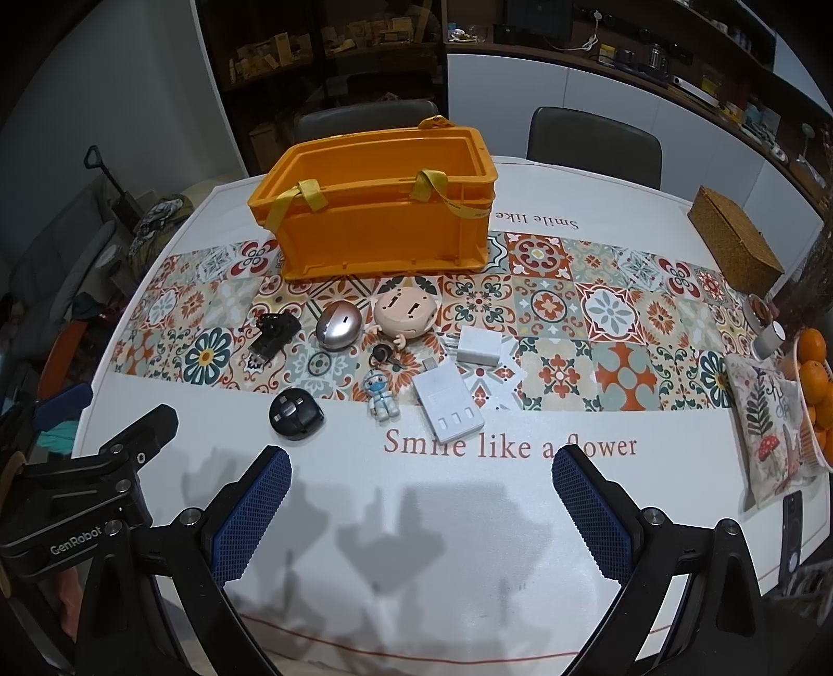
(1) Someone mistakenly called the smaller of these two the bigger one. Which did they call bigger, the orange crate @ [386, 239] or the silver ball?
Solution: The silver ball.
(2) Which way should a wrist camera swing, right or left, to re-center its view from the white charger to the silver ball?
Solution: Left.
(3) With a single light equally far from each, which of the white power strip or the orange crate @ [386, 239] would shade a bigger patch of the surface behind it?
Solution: The orange crate.
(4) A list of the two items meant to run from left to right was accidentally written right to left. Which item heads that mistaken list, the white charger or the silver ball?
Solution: The white charger.
